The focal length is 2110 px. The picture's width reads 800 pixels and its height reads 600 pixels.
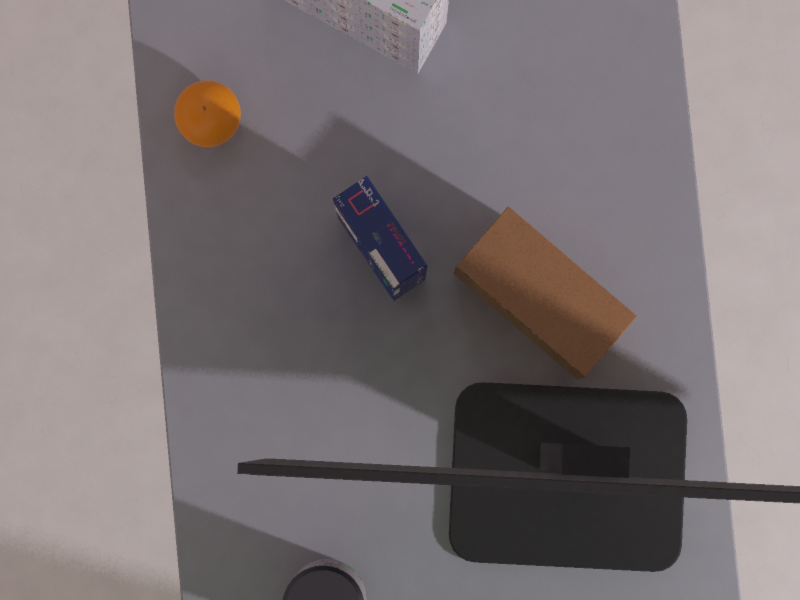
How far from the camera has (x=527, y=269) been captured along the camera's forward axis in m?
1.928

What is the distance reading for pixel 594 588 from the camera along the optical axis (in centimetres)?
199.7

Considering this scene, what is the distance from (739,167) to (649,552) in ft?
3.546

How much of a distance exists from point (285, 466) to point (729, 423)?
1.485 m

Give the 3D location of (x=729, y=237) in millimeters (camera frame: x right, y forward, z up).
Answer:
(460, 2948, 87)

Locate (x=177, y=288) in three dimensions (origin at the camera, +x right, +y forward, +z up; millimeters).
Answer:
(-212, 2015, 11)

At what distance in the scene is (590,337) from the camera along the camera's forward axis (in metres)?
1.924

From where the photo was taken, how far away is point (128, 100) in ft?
9.712

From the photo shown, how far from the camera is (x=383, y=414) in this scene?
2.007m

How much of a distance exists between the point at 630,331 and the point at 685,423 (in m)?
0.101

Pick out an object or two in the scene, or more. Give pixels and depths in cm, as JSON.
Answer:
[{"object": "box", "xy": [544, 294], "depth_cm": 192.6}]

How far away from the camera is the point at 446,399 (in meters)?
2.008

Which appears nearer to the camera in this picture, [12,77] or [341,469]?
[341,469]

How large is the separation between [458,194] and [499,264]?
12.1cm

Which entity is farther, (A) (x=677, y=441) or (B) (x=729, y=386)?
(B) (x=729, y=386)

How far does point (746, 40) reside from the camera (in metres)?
2.966

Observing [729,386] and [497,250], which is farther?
[729,386]

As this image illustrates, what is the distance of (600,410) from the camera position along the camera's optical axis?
6.554ft
